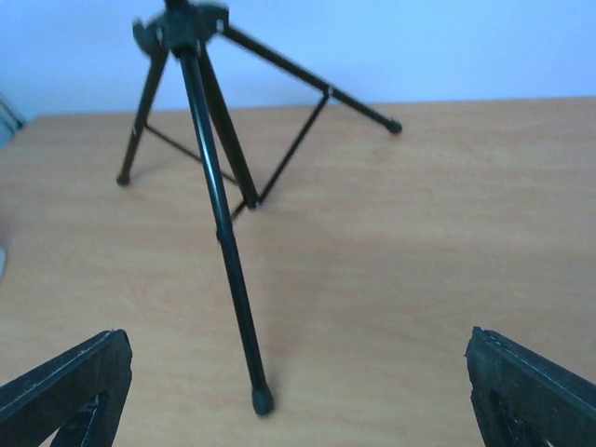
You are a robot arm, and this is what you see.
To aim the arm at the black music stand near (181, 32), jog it nine centimetres to the left and eight centimetres up.
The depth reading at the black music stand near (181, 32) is twenty-seven centimetres.
